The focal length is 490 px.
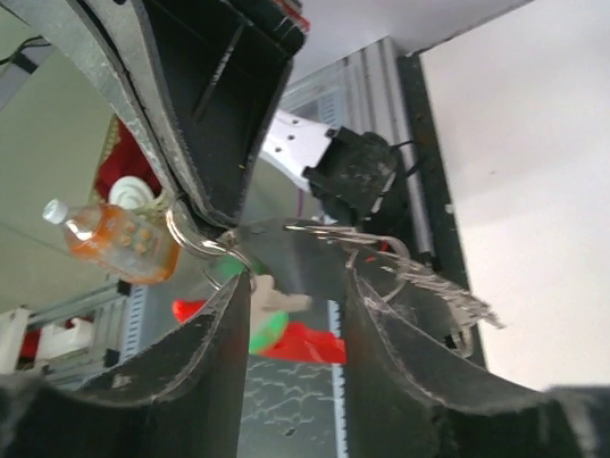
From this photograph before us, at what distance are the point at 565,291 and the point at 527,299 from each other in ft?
0.110

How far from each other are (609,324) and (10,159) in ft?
4.661

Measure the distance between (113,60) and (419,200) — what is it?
47.7 centimetres

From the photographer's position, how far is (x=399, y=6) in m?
0.699

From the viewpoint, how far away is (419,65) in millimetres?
687

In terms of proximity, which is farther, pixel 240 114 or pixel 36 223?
pixel 36 223

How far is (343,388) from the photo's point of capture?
1.736 ft

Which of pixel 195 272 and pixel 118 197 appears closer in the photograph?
pixel 195 272

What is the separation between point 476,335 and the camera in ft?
1.588

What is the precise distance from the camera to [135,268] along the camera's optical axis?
0.717 meters

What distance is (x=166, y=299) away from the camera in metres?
0.751

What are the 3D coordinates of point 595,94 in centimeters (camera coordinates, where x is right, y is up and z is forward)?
(31.2, 14.4, 52.3)

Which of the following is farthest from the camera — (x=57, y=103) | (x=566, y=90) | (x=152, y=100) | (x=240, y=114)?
(x=57, y=103)

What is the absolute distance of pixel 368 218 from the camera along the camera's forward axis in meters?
0.527

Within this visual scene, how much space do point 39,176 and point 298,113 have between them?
0.937 metres

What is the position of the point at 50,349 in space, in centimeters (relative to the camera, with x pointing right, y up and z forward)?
(-45.1, -21.4, 86.1)

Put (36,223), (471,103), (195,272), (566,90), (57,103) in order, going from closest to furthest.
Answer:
(566,90) < (471,103) < (195,272) < (57,103) < (36,223)

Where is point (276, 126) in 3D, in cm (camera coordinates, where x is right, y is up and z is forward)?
(-2.9, 10.4, 49.7)

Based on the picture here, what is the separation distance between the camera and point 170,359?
8.3 cm

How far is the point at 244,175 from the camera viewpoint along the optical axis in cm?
15.6

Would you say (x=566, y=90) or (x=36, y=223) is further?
(x=36, y=223)

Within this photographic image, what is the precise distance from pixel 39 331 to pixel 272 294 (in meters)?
0.921

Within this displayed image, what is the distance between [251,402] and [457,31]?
60.3 centimetres
